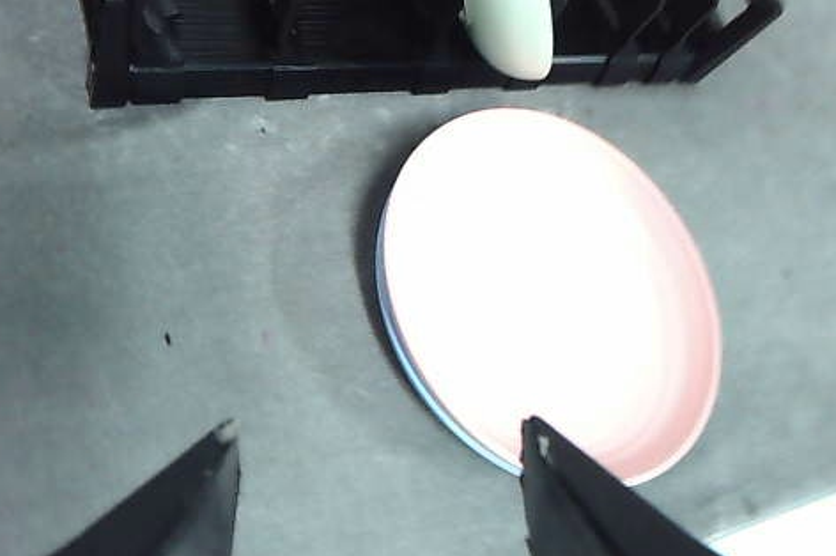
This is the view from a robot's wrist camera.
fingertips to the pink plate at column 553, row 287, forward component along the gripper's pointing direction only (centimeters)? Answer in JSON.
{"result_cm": 30.0}
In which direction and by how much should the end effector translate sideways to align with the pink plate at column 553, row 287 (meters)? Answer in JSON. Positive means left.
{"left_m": -0.093}
